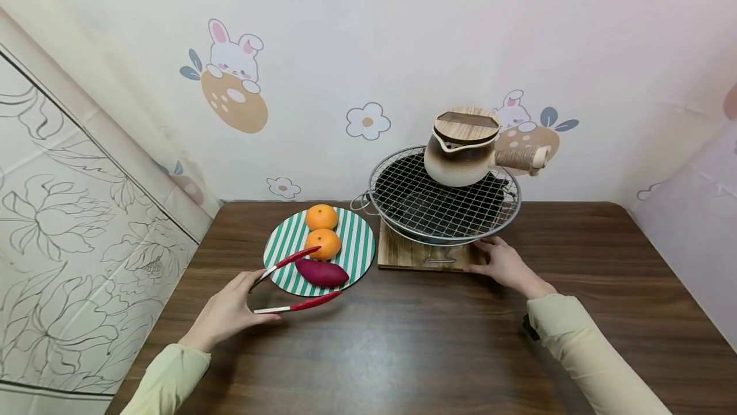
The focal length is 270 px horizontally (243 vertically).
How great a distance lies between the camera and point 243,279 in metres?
0.454

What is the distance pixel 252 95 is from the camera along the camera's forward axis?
46.8cm

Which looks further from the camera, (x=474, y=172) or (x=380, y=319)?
(x=380, y=319)

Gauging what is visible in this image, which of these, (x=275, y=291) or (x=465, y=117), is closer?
(x=465, y=117)

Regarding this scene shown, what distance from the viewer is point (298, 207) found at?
0.702 m

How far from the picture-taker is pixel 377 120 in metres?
0.529

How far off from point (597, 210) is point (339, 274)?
605 millimetres

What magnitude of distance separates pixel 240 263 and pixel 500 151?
574mm

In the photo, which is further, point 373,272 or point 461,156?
point 373,272

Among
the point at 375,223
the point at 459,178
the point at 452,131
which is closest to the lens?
the point at 452,131

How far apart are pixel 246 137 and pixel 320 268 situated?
17.31 inches

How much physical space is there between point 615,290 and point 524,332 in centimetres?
20.7

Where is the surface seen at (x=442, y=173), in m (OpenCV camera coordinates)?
(0.124, -0.062, 0.456)

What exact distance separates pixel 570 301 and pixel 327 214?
1.524 feet

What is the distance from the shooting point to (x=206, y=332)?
390mm

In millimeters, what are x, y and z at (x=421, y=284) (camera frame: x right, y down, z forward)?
(105, 170, 542)

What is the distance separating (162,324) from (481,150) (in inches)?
27.51

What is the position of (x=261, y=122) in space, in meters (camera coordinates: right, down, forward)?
(-0.205, -0.181, 0.512)

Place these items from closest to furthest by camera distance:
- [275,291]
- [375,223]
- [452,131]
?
[452,131]
[275,291]
[375,223]

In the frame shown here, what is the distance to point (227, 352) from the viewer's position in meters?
0.469

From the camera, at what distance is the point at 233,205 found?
72.1 centimetres

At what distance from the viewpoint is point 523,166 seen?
0.416 meters

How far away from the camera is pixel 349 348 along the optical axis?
471mm
